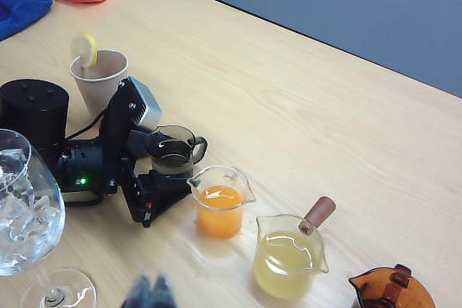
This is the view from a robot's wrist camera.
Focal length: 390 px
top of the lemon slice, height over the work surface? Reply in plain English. It reaches 4.6 inches.
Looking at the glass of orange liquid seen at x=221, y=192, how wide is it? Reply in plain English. About 2.3 inches across.
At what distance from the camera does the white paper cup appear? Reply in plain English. It's 19.6 inches away.
